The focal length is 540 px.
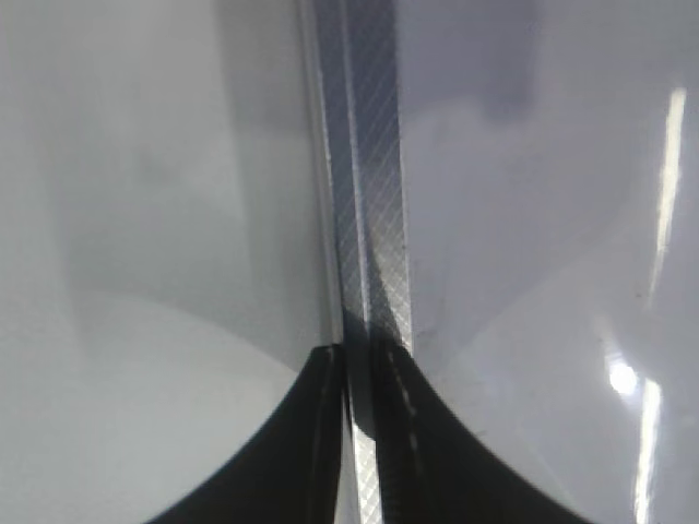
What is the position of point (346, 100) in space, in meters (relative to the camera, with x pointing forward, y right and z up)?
(0.133, -0.001, 0.036)

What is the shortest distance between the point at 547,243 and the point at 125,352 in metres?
0.12

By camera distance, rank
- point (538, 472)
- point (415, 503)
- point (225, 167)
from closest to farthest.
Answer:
point (415, 503)
point (225, 167)
point (538, 472)

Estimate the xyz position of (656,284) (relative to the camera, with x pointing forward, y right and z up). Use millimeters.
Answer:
(170, 96, -13)

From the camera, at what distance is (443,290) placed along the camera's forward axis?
156 mm

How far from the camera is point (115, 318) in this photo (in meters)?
0.13

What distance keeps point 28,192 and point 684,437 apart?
0.22 m

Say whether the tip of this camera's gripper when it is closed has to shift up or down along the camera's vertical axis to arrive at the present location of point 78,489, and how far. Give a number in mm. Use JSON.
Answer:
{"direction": "down", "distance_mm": 33}

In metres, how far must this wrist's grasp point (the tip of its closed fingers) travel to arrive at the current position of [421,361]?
0.04

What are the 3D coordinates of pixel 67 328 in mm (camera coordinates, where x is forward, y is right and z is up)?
(130, -68, -20)

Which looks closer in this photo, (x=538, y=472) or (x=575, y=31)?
(x=575, y=31)

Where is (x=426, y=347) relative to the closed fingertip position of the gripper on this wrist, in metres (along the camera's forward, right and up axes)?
(0.039, 0.021, 0.001)

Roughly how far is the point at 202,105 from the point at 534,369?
0.412 ft

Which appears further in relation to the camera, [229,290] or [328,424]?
[229,290]

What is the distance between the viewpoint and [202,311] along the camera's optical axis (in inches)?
5.37

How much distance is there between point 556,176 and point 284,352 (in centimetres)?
9.0

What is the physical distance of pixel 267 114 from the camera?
126 millimetres

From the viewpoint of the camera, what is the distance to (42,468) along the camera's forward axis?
13.8 centimetres

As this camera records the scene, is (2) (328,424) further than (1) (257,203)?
No

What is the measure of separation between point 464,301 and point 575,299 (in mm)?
36

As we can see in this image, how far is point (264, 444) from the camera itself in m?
0.08

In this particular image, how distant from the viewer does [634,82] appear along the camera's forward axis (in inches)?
5.89

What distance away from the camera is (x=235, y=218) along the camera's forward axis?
132 mm

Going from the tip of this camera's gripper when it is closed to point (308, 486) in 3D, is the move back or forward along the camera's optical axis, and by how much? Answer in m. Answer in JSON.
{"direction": "back", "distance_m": 0.052}

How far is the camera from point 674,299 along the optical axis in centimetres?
17.3

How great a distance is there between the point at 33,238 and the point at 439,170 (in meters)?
0.10

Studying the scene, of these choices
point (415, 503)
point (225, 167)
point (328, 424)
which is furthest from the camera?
point (225, 167)
